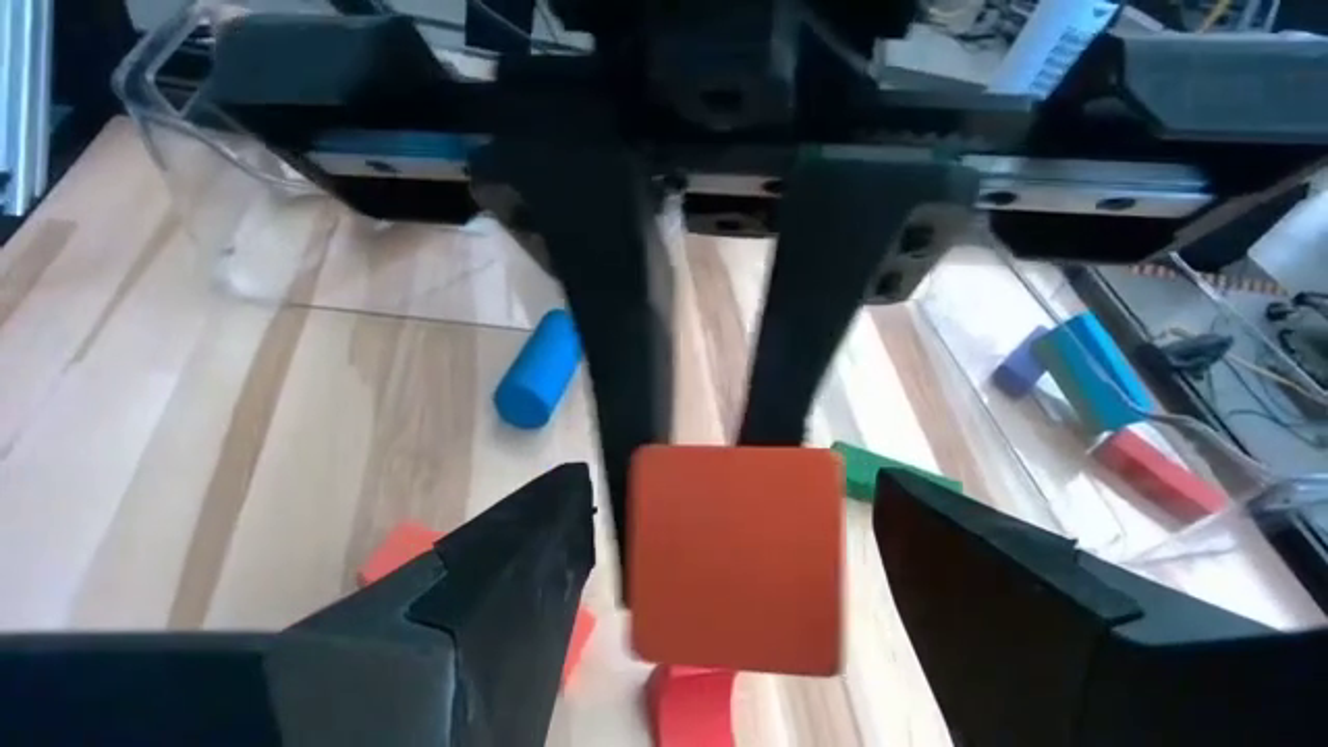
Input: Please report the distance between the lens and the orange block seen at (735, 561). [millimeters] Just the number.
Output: 92
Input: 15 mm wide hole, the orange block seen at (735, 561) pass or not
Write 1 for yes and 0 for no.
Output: 0
